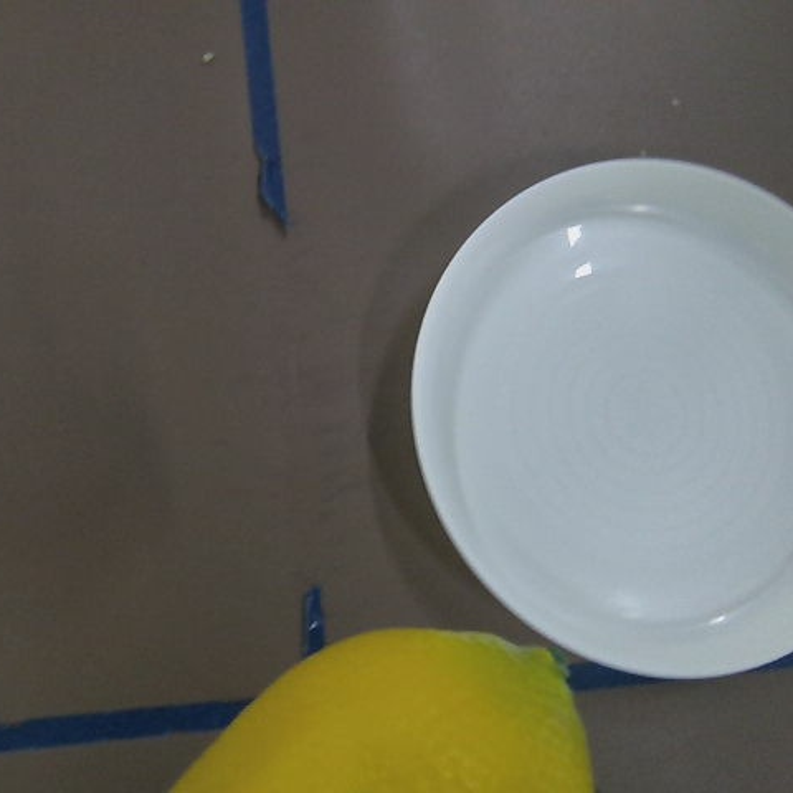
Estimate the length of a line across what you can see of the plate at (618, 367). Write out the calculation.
True size ≈ 17.9 cm
Edge pixels: (617, 161), (617, 668)
Apparent size = 668 - 161 = 507 px
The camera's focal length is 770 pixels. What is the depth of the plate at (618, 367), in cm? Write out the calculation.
Distance from the camera = focal length · true size / apparent size = 770 · 17.9 / 507 = 27.2 cm
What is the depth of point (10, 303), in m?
0.272
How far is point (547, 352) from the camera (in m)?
0.283
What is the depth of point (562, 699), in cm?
18.0
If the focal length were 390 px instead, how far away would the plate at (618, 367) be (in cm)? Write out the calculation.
Distance from the camera = focal length · true size / apparent size = 390 · 17.9 / 507 = 13.8 cm
